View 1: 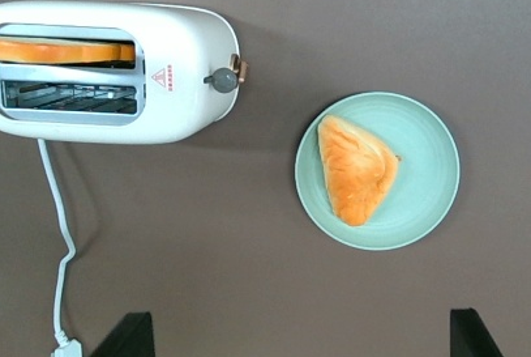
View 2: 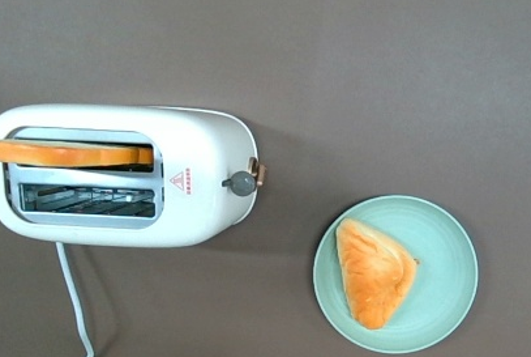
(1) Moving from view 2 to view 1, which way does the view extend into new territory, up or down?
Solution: down
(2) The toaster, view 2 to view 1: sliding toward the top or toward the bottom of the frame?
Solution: toward the top
